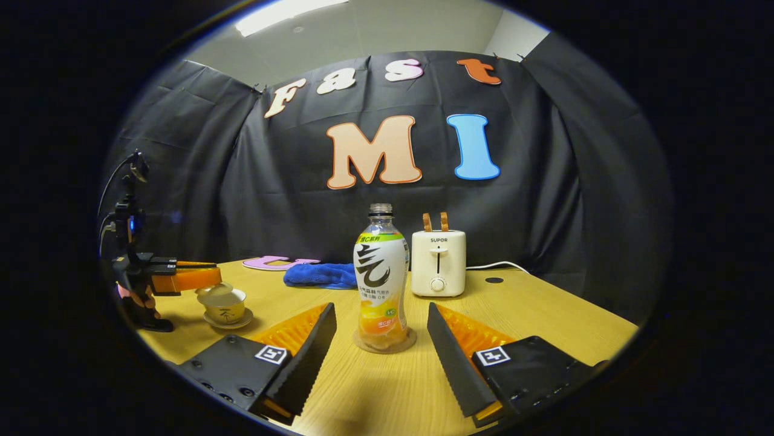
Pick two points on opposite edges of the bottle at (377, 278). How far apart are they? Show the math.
Real span ≈ 6.0 cm
Opposite edges: (356, 278), (406, 278)
Apparent span = 406 - 356 = 50 px
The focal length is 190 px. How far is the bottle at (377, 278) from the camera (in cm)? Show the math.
Depth = focal length · real span / apparent span = 190 · 6.0 / 50 = 22.8 cm
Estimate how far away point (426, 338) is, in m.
0.26
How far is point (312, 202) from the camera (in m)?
0.82
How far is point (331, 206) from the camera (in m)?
0.80
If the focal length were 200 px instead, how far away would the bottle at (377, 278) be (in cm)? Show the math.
Depth = focal length · real span / apparent span = 200 · 6.0 / 50 = 24.0 cm
